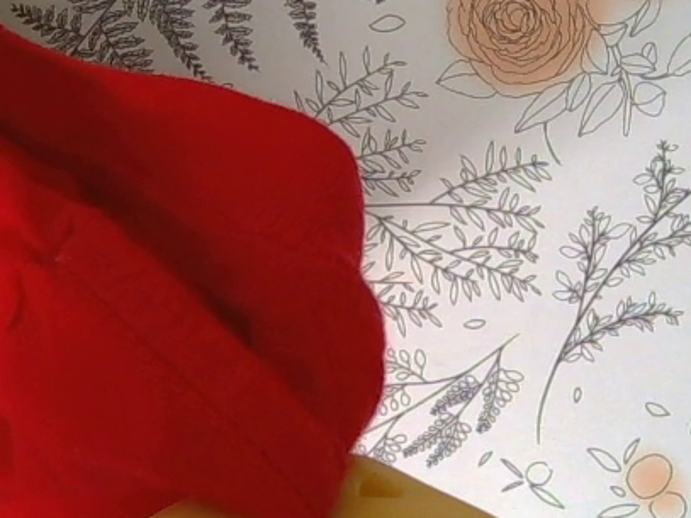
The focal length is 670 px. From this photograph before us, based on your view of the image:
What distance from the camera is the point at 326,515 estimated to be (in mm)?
74

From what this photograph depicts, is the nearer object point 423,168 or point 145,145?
point 145,145

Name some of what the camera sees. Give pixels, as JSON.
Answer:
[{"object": "red cloth", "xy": [7, 309]}]

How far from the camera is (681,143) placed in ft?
0.60

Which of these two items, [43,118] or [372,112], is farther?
[372,112]

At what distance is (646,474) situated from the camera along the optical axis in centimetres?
18.6

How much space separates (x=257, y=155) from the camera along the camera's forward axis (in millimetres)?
138

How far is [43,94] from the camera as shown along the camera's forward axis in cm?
14.5

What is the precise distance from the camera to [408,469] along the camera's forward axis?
0.594 ft

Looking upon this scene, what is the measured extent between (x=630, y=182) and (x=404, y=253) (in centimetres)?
6.4

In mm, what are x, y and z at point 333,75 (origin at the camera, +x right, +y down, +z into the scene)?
(-3, -49, 178)

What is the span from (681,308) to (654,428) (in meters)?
0.03

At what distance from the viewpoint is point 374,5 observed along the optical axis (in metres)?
0.18

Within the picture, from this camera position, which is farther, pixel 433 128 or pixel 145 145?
pixel 433 128

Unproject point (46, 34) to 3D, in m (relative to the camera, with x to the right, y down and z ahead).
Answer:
(-0.081, -0.061, 0.172)

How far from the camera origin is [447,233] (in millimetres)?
181

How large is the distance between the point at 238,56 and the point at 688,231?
0.429 ft

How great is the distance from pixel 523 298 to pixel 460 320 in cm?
1.8
